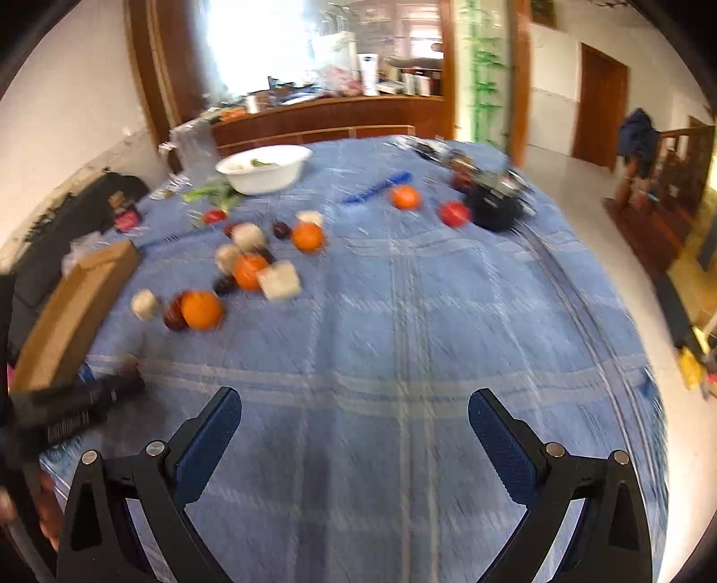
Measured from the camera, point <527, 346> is 17cm away.
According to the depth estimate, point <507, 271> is 22cm from the camera.
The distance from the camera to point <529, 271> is 22cm.
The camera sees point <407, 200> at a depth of 30cm.
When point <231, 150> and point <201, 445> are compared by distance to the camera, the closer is point <201, 445>.
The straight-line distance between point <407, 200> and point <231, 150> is 102cm.
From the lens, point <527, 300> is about 20cm away.
